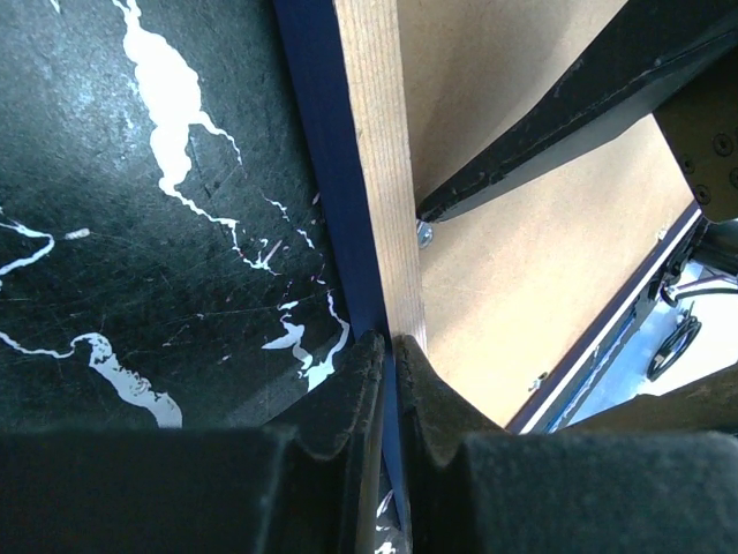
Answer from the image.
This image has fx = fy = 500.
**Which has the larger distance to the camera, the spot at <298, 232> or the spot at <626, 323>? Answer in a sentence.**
It's the spot at <626, 323>.

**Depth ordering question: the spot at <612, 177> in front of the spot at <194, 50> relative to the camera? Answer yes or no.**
no

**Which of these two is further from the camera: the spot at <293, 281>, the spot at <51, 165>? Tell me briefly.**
The spot at <293, 281>, I'd say.

